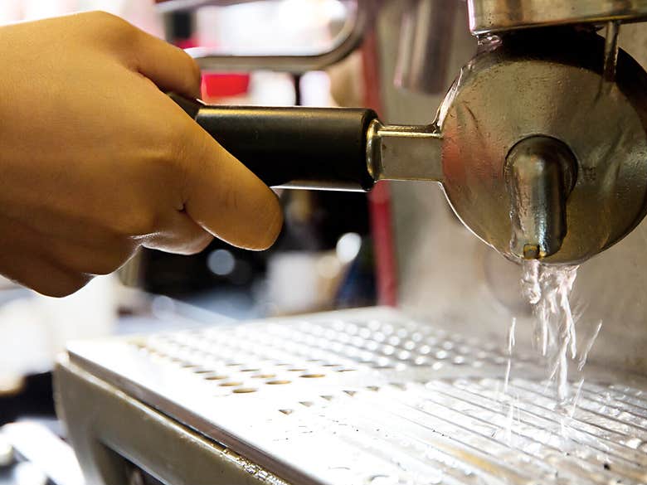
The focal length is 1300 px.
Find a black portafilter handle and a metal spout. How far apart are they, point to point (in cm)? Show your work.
Black portafilter handle: at (292, 141), depth ≈ 42.9 cm
Metal spout: at (539, 195), depth ≈ 38.4 cm
Offset in the image plane ≈ 7.8 cm
Depth offset = 42.9 - 38.4 = 4.5 cm
Total distance = sqrt(offset in the image plane^2 + depth offset^2) = sqrt(7.8^2 + 4.5^2) = 9.0 cm
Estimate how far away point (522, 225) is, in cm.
39.3
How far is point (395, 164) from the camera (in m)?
0.424
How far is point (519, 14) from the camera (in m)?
0.388
